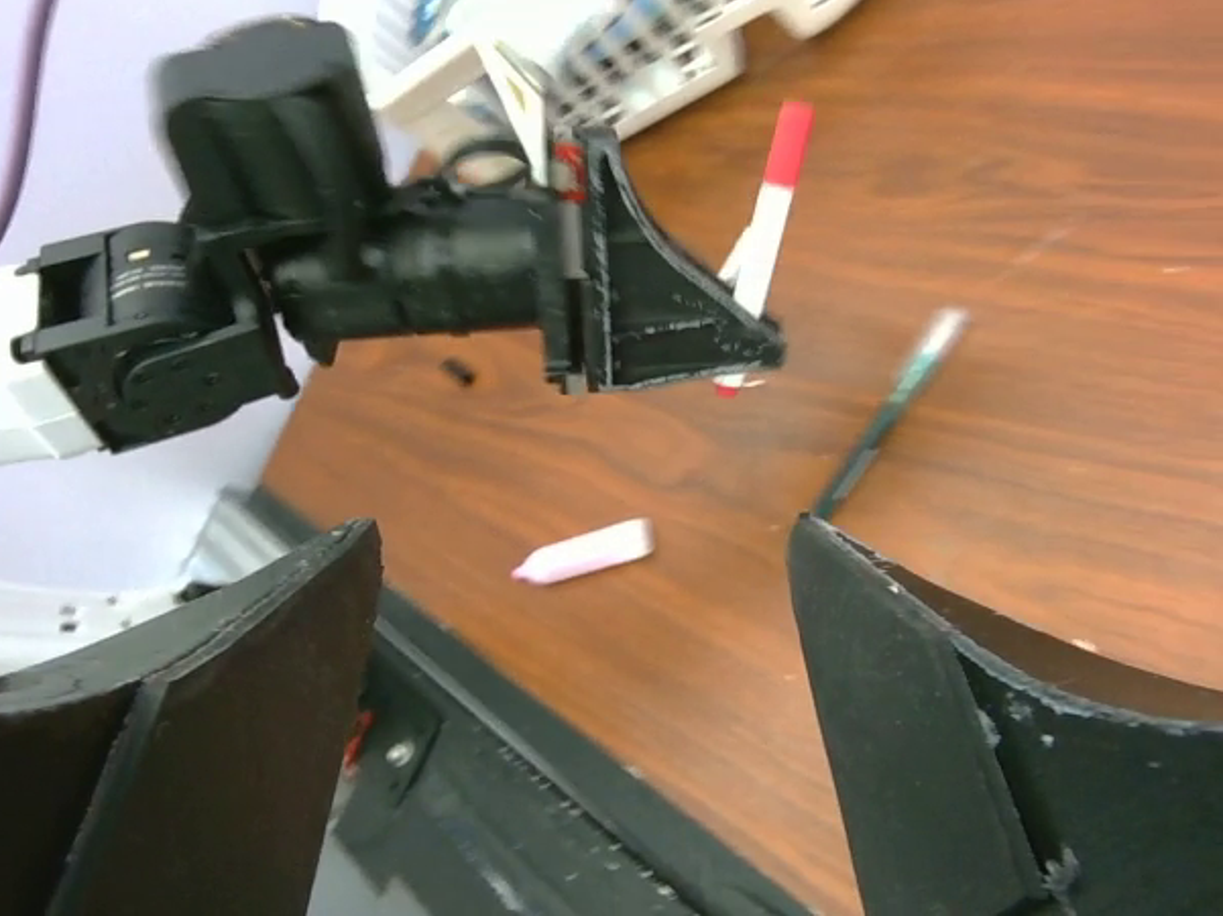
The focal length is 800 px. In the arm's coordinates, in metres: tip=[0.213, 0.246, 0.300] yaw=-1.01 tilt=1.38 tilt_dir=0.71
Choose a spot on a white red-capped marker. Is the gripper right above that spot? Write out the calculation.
White red-capped marker: at (755, 253)
Where the gripper would land: (961, 703)
Offset right in the picture ~ -0.016 m
Offset up in the picture ~ 0.165 m
Picture right, in the arm's axes = (cos(yaw), sin(yaw)) = (cos(-1.01), sin(-1.01)) = (0.532, -0.847)
Picture up, in the arm's axes = (-sin(yaw), cos(yaw)) = (0.847, 0.532)
Move = offset right * picture right + offset up * picture up = -0.016 * (0.532, -0.847) + 0.165 * (0.847, 0.532) = (0.131, 0.101) m
Target = tip + move = (0.213, 0.246) + (0.131, 0.101) = (0.344, 0.347) m
Length of the move = sqrt(0.131**2 + 0.101**2) = 0.165 m
Lined up (within 0.02 m)? 0.165 >= 0.02, so no
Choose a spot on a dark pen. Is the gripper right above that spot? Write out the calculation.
Dark pen: at (945, 330)
Where the gripper would land: (961, 703)
Offset right in the picture ~ 0.030 m
Offset up in the picture ~ 0.177 m
Picture right, in the arm's axes = (cos(yaw), sin(yaw)) = (cos(-1.01), sin(-1.01)) = (0.532, -0.847)
Picture up, in the arm's axes = (-sin(yaw), cos(yaw)) = (0.847, 0.532)
Move = offset right * picture right + offset up * picture up = 0.030 * (0.532, -0.847) + 0.177 * (0.847, 0.532) = (0.166, 0.069) m
Target = tip + move = (0.213, 0.246) + (0.166, 0.069) = (0.379, 0.315) m
Length of the move = sqrt(0.166**2 + 0.069**2) = 0.180 m
Lined up (within 0.02 m)? 0.180 >= 0.02, so no
